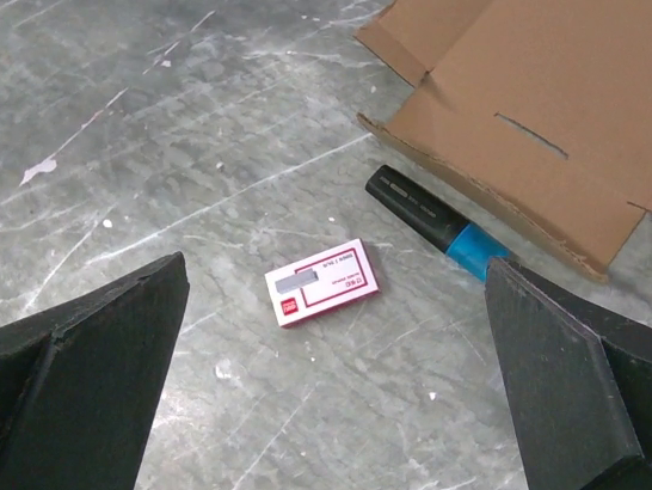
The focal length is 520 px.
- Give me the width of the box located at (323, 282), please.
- Approximately 37 mm.
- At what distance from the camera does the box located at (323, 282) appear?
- Approximately 339 mm.
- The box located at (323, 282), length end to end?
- Approximately 68 mm.
